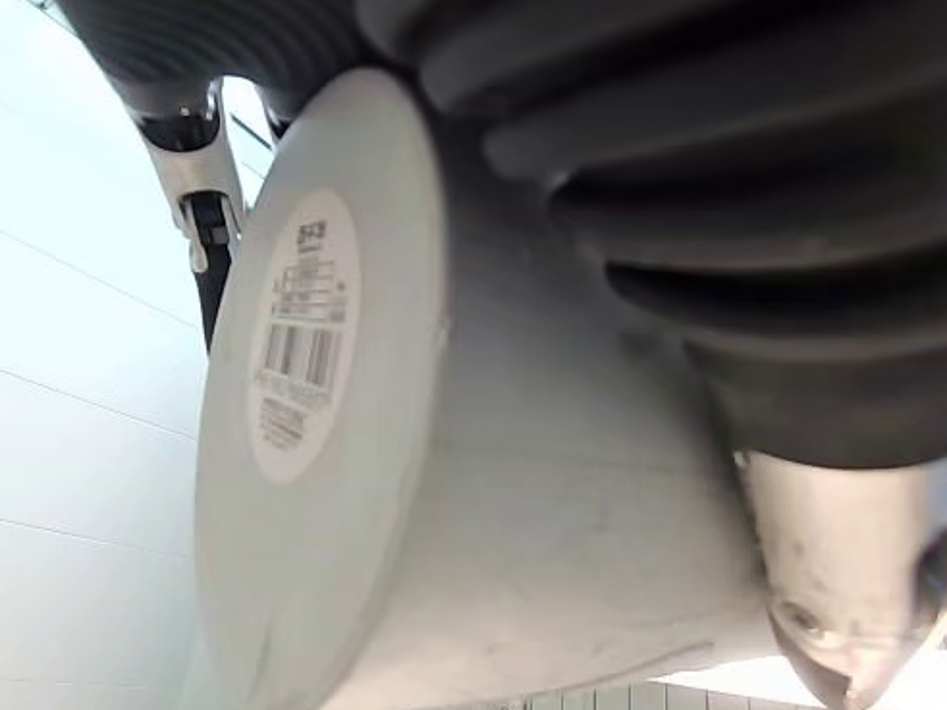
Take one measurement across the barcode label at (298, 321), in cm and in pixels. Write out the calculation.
Real size ≈ 4.1 cm
Endpoints: (286, 484), (308, 193)
Apparent size = √((308 - 286)² + (484 - 193)²) = 292 px
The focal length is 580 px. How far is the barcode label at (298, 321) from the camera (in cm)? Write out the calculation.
Depth = focal length × real size / apparent size = 580 × 4.1 / 292 = 8.1 cm
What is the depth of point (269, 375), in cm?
8.8
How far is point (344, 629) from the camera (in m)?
0.064
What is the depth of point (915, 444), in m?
0.066
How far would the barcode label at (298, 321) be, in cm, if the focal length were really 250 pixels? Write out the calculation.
Depth = focal length × real size / apparent size = 250 × 4.1 / 292 = 3.5 cm
